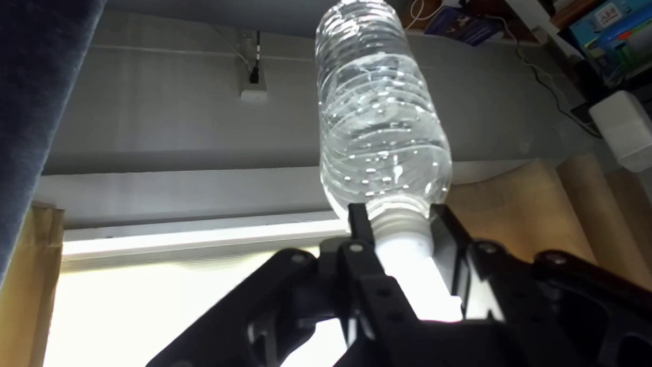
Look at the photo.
[request] I'd like the distance from the camera to the robe near (21, 94). (Unit: metres)
[reply] 0.204 m
[request] I'd like the distance from the camera to the point at (485, 99). (Unit: metres)
[reply] 1.510 m
[request] I'd like the distance from the camera to the point at (14, 41). (Unit: metres)
[reply] 0.206 m
[request] I'd like the distance from the camera to the point at (586, 239). (Unit: metres)
[reply] 1.003 m
[request] I'd like the distance from the camera to the point at (463, 8). (Unit: metres)
[reply] 1.480 m
